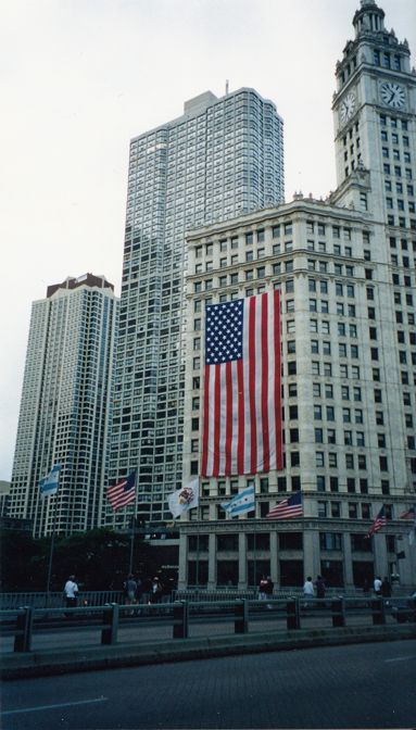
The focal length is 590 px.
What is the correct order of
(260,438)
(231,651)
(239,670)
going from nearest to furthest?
(239,670) < (231,651) < (260,438)

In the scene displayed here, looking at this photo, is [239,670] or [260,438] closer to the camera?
[239,670]

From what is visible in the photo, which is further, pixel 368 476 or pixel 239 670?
pixel 368 476

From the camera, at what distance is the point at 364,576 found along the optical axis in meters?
68.7

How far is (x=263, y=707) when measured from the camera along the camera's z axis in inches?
371

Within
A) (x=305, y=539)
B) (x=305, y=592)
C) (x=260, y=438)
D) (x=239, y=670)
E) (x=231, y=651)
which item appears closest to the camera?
(x=239, y=670)

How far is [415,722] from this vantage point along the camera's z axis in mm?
8508

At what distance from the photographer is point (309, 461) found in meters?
70.8

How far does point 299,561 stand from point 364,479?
1297 centimetres

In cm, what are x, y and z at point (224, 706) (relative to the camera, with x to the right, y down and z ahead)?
(26, 545, 948)

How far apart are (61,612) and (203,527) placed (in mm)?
63540

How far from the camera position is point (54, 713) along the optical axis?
8883 mm

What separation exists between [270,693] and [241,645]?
18.7ft

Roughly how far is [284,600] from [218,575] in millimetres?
58033

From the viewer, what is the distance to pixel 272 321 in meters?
39.8

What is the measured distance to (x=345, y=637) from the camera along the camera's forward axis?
18.6m

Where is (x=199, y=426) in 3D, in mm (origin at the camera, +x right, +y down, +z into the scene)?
(-1123, 7933, 76812)

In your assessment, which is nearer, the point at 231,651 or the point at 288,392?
the point at 231,651

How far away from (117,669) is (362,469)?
6360cm

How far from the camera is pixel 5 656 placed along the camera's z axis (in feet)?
39.3

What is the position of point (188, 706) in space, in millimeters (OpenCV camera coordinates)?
(-311, 5430, 9445)

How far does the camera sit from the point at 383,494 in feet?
237

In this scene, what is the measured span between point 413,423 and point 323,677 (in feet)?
226
